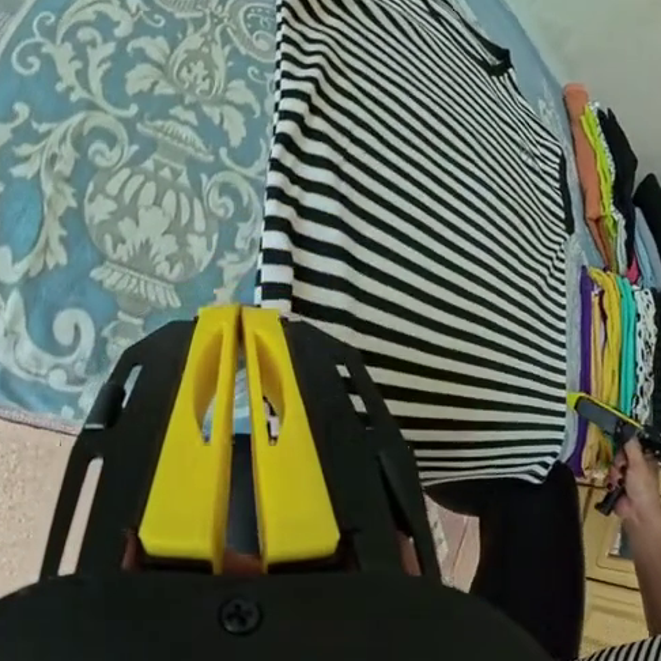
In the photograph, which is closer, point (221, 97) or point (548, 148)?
point (221, 97)

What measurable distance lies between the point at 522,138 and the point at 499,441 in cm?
46.8

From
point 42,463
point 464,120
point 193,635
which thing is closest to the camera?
point 193,635

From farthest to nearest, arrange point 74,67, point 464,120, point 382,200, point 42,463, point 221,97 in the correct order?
point 42,463
point 464,120
point 382,200
point 221,97
point 74,67

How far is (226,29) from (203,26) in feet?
0.063

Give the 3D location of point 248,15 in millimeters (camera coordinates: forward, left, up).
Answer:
(228, 48, 240)

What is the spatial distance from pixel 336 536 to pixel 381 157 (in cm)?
30.1

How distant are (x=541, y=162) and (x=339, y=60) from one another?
480mm

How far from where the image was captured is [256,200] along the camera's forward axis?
0.713 ft

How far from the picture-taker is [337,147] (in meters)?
0.267

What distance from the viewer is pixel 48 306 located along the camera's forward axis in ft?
0.442

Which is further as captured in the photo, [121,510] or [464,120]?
[464,120]

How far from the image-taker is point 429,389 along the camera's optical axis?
1.054 ft

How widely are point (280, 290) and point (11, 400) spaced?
160 mm

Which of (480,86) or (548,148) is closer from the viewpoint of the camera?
(480,86)

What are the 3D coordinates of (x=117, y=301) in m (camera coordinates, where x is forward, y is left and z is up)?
(0.157, 0.097, 0.014)

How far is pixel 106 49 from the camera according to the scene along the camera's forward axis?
6.17 inches

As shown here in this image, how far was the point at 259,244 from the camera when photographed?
8.43 inches

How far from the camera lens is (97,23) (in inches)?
5.97

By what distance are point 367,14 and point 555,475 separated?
0.693 m

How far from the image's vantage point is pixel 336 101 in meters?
0.271

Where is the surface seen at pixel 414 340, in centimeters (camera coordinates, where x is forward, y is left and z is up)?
(30.9, -6.8, -0.8)

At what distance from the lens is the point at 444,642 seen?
47 millimetres
